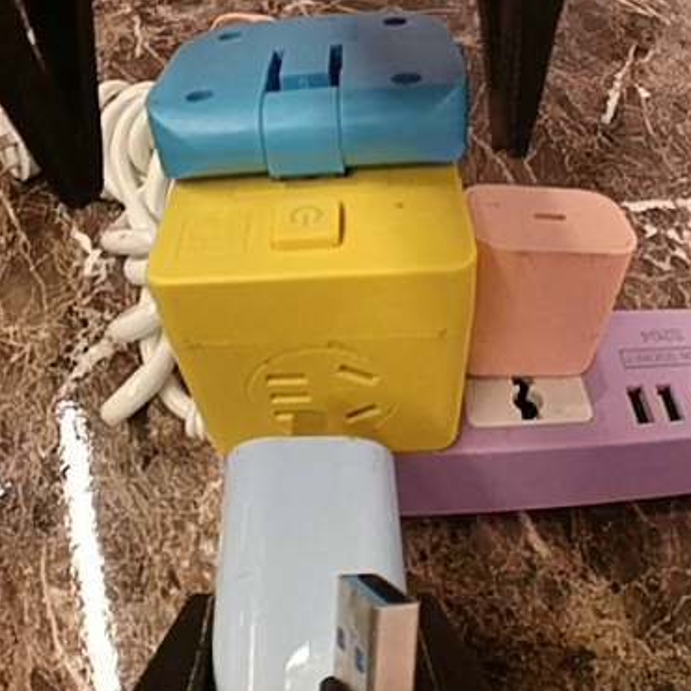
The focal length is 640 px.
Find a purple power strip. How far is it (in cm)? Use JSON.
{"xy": [682, 399], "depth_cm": 15.4}
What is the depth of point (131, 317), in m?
0.182
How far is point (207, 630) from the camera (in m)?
0.080
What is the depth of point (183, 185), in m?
0.125
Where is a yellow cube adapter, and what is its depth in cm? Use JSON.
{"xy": [313, 298], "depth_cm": 11.0}
